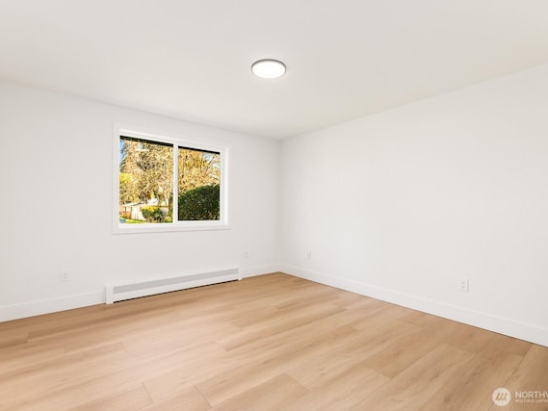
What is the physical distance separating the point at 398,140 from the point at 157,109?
2.93 meters

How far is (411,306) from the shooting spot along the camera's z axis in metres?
3.25

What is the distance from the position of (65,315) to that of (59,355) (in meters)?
0.94

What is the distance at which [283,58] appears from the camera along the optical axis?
234 cm

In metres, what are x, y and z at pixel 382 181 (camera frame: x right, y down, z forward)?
(1.35, -0.30, 3.60)

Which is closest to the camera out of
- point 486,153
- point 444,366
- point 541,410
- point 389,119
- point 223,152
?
point 541,410

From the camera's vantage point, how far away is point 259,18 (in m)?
1.86

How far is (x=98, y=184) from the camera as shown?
333cm

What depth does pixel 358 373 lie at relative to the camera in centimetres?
197

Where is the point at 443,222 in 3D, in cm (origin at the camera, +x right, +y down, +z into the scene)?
(178, 18, 304)

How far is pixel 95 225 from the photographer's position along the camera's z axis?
332cm

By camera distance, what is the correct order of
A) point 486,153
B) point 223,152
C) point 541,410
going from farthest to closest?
point 223,152 > point 486,153 > point 541,410

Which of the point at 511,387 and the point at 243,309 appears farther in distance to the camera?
the point at 243,309

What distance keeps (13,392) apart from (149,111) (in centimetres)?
298

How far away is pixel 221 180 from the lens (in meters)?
4.53

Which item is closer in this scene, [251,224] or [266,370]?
[266,370]

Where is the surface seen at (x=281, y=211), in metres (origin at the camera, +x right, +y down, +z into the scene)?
(0.14, 0.10, 5.07)

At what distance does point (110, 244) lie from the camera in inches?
134

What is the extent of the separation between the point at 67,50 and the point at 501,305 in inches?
167

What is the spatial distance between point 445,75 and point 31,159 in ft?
13.5

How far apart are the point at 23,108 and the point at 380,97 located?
146 inches

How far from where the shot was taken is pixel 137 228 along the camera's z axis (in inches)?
142
